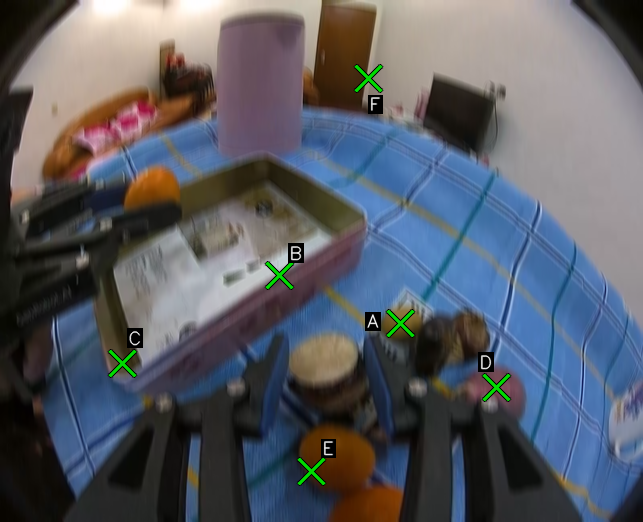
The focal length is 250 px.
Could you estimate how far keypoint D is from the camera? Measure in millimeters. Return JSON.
{"answer_mm": 105}

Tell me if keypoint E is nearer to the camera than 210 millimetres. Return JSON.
{"answer": true}

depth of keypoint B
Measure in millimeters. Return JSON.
{"answer_mm": 136}

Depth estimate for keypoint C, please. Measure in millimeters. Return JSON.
{"answer_mm": 112}

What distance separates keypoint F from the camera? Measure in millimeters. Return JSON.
{"answer_mm": 3032}

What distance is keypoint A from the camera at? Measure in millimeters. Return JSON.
{"answer_mm": 154}

